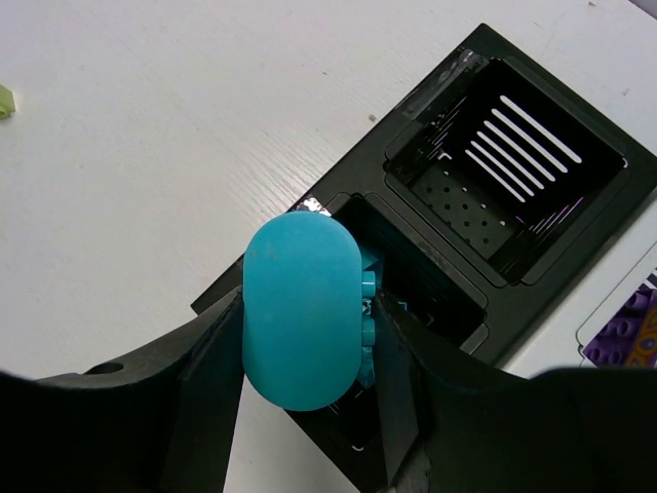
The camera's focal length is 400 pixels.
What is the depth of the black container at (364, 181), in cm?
17.1
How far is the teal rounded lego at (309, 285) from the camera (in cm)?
12.8
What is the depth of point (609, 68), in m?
0.317
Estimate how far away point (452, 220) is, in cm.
27.8
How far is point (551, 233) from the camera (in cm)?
18.4
